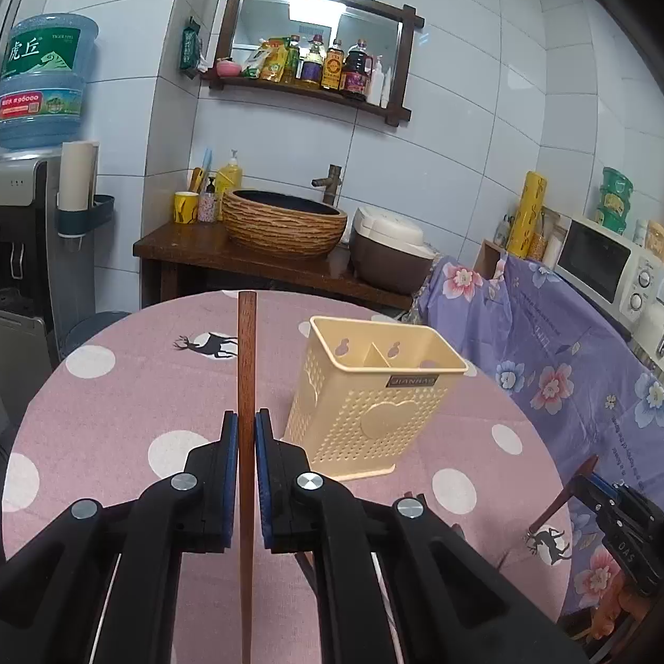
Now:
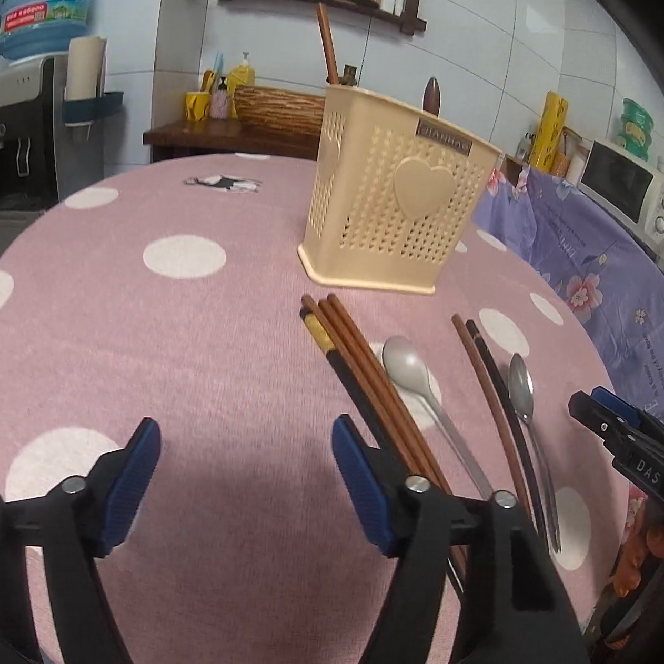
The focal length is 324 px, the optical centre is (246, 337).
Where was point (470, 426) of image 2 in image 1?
hidden
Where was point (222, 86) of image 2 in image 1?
[210, 187]
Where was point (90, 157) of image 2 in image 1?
[81, 263]
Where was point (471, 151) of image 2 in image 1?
[436, 382]
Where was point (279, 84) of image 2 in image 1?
[265, 184]
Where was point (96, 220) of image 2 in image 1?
[99, 400]
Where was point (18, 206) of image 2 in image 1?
[12, 306]
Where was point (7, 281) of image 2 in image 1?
[31, 470]
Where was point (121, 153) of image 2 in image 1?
[111, 258]
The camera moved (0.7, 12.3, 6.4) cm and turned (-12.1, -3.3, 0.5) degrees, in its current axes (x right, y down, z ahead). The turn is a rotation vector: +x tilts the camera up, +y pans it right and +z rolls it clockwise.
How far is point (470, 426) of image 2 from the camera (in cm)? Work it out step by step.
Match in image 1: hidden, so can't triangulate
Estimated depth ≈ 16.7 cm
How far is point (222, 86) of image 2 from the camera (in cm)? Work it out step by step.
Match in image 1: (210, 187)
Lens distortion: too large to triangulate
Estimated depth ≈ 84.8 cm
